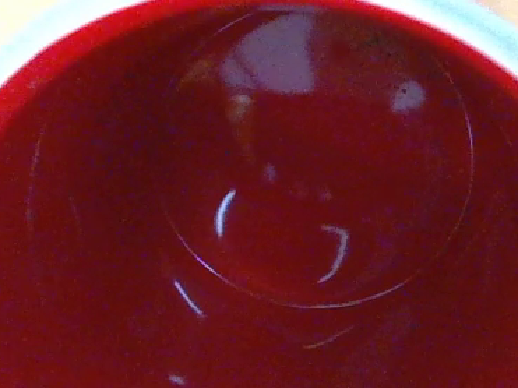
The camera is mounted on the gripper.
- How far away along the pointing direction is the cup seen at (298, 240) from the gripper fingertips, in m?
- 0.041 m
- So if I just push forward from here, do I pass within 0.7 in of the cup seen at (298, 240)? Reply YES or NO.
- YES
